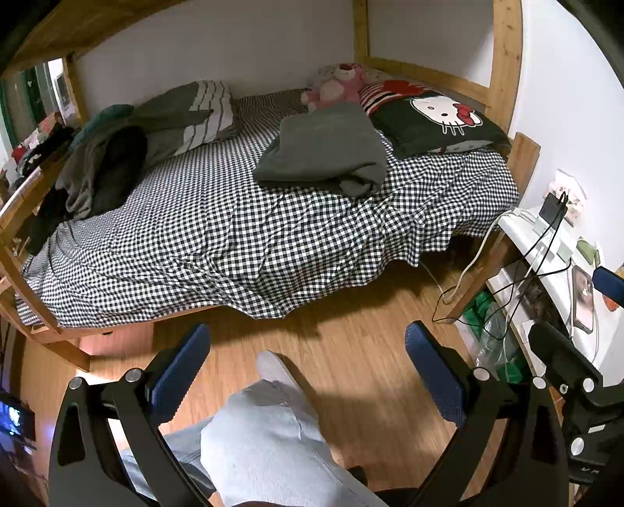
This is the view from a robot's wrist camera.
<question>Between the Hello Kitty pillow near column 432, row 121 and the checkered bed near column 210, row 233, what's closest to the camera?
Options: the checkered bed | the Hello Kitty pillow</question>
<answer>the checkered bed</answer>
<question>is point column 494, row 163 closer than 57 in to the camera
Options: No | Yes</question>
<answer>Yes</answer>
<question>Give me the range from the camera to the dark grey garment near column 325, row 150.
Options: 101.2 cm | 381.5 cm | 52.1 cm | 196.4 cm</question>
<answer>52.1 cm</answer>
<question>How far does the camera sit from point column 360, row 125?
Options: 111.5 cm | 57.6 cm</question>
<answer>57.6 cm</answer>
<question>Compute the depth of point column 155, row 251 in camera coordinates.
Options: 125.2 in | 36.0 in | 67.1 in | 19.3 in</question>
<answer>19.3 in</answer>
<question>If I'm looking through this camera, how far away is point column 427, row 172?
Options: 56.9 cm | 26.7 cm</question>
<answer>56.9 cm</answer>
